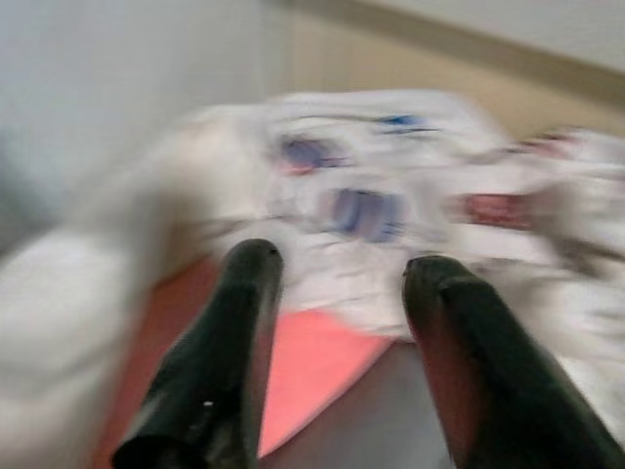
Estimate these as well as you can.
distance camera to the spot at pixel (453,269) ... 86mm
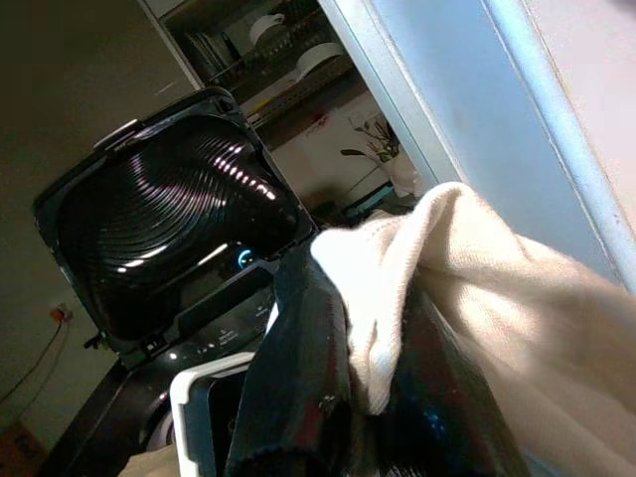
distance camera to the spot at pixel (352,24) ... 316mm
